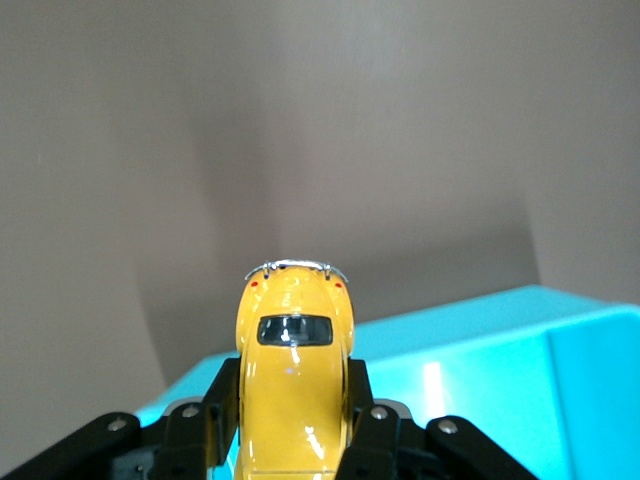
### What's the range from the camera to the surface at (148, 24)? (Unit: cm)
Around 30.4 centimetres.

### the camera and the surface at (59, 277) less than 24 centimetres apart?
no

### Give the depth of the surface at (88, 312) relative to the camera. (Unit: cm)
It's about 33.1 centimetres away.

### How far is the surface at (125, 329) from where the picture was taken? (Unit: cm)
33.2 centimetres or so.

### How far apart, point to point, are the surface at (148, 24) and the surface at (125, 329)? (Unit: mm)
Best guess: 252 millimetres.

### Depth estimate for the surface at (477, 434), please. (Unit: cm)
It's 10.4 centimetres away.

